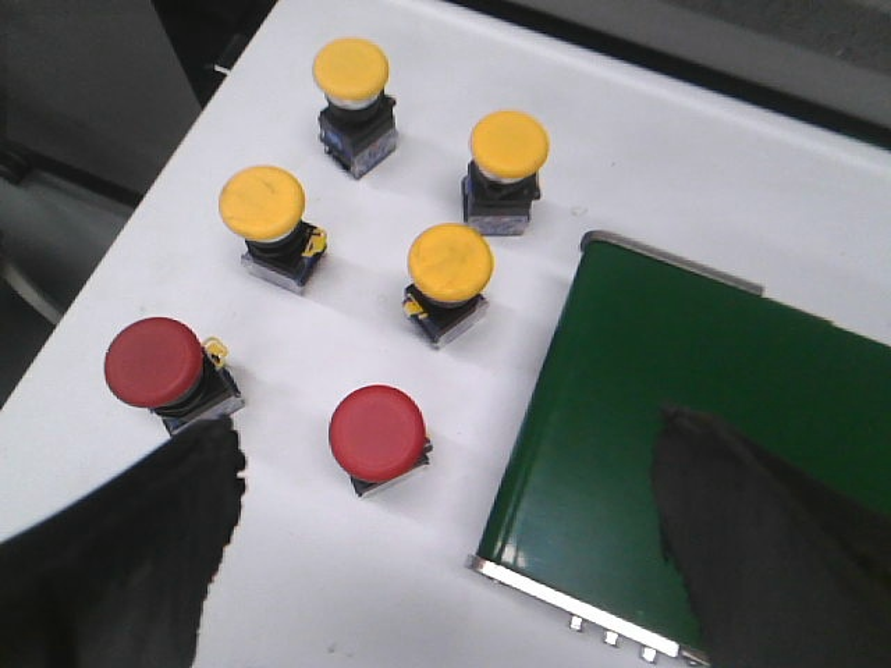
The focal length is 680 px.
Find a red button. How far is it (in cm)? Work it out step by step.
Position in the image: (376, 432)
Endpoints: (331, 448), (422, 418)
Apparent size = sqrt((422 - 331)^2 + (448 - 418)^2) = 96 px
True size: about 3.8 cm
Distance = focal length * true size / apparent size = 680 * 3.8 / 96 = 26.9 cm
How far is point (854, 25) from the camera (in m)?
0.352
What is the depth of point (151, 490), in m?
0.085
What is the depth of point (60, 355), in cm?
35.0
